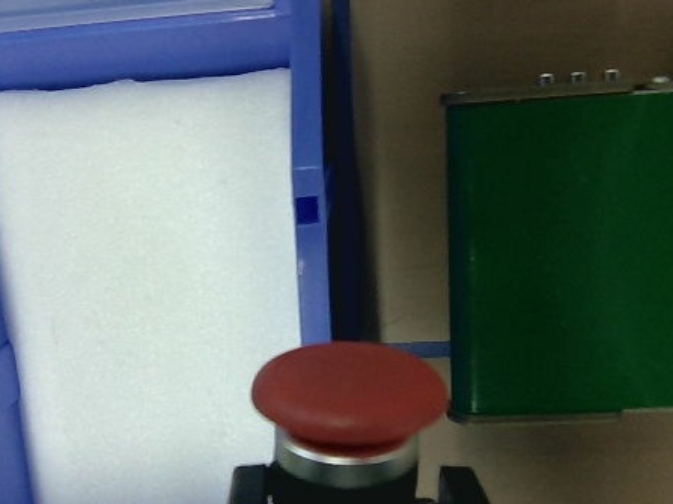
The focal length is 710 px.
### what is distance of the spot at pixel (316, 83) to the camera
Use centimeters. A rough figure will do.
I'd estimate 29 centimeters.

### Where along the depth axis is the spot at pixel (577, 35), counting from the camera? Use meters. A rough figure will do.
Around 0.38 meters.

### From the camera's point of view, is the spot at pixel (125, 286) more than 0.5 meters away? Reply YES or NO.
NO

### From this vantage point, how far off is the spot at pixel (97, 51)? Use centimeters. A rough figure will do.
About 34 centimeters from the camera.

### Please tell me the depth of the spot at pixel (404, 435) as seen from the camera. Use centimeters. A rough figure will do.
14 centimeters from the camera.

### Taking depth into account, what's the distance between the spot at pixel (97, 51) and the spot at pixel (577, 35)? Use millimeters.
Roughly 250 millimeters in a straight line.

